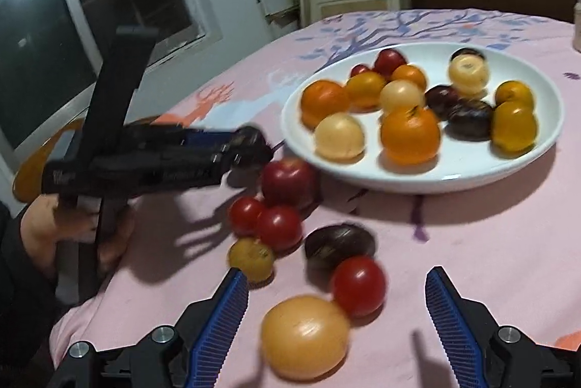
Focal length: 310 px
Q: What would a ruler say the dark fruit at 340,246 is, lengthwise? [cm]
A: roughly 4 centimeters
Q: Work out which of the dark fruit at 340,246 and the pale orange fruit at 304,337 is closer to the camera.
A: the pale orange fruit
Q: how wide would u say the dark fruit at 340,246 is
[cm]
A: roughly 2 centimeters
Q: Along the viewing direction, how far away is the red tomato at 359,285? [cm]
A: roughly 15 centimeters
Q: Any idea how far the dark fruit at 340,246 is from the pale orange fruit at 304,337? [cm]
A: roughly 5 centimeters
